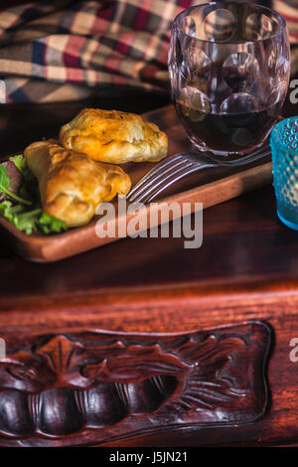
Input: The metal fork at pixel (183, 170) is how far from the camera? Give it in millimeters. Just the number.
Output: 721
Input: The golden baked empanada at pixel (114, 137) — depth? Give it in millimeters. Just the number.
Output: 705
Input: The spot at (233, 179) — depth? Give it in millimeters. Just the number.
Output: 706
